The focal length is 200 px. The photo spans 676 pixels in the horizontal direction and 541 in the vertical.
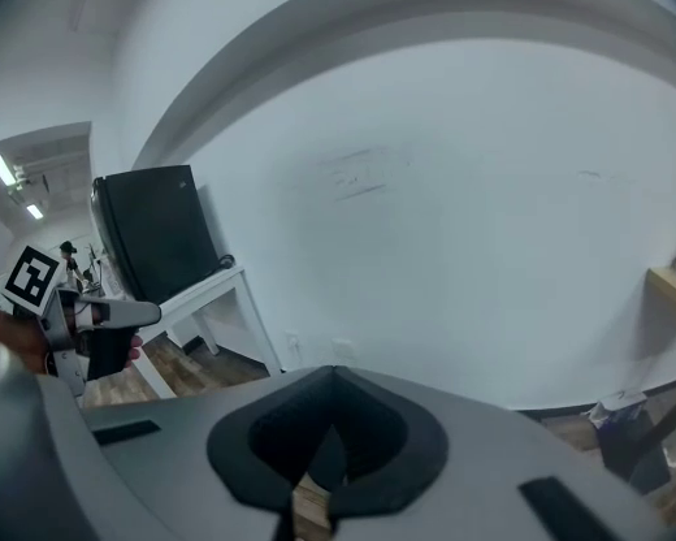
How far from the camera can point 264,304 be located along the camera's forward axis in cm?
91.0

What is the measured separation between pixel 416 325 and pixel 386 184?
1.488ft

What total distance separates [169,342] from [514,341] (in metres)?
2.692

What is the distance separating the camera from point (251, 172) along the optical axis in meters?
0.646

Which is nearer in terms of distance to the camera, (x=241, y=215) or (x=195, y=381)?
(x=241, y=215)

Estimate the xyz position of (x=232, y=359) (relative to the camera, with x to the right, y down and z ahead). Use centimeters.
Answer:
(-82.8, 69.4, 134.0)

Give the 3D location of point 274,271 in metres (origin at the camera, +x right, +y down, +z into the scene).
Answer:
(-0.261, 0.002, 0.788)

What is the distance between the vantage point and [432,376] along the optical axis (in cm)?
67.0

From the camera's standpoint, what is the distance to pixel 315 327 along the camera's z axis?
2.684 ft

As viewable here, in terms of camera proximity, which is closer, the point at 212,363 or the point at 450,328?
the point at 450,328

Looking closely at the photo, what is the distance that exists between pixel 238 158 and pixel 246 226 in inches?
10.81

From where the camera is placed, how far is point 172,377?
118.0 centimetres

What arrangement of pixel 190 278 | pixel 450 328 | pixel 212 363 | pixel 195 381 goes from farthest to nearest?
pixel 212 363 → pixel 195 381 → pixel 190 278 → pixel 450 328

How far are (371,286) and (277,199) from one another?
0.438m

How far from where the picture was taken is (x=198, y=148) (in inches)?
27.93

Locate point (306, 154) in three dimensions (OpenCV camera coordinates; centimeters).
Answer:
(-9.6, -35.4, 54.3)

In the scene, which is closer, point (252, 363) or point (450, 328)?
point (450, 328)

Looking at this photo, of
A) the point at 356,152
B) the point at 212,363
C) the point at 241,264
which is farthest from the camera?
the point at 212,363

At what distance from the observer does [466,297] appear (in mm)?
512

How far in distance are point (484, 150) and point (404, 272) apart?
385 mm

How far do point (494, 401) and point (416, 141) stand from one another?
989 millimetres

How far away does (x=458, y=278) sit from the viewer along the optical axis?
0.505 meters

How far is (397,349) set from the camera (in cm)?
68.8
